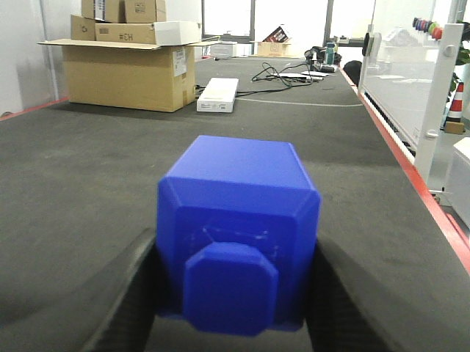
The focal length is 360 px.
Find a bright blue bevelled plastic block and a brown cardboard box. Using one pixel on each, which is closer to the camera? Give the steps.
Bright blue bevelled plastic block: pixel (233, 191), depth ≈ 10.1 cm
Brown cardboard box: pixel (141, 11), depth ≈ 133.9 cm
Comparison: 10.1 < 133.9
Answer: bright blue bevelled plastic block
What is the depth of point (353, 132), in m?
1.210
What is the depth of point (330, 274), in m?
0.095
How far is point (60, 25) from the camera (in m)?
1.546
